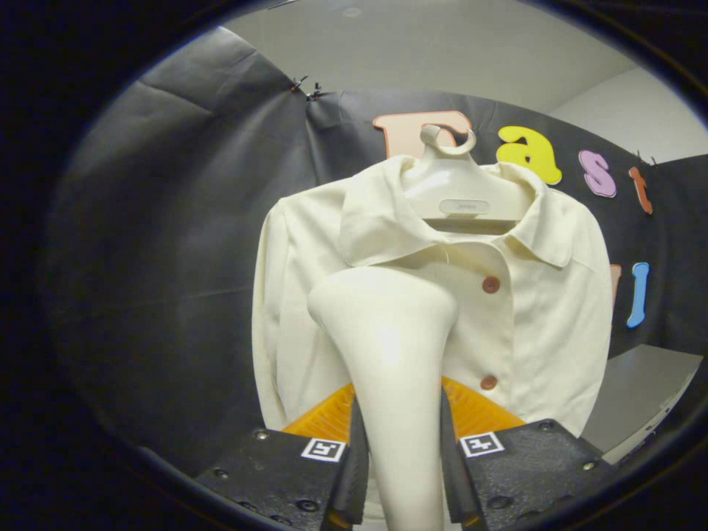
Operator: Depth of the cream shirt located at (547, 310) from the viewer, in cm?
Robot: Roughly 15.6 cm from the viewpoint.
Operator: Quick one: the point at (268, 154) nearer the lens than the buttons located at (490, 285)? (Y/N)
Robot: N.
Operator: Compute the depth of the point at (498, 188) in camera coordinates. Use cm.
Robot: 19.3 cm or so.
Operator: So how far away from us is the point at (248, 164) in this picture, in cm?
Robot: Close to 43.2 cm.
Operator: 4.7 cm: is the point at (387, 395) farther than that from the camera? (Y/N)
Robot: Y.
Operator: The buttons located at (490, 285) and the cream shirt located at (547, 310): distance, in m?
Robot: About 0.067 m apart.
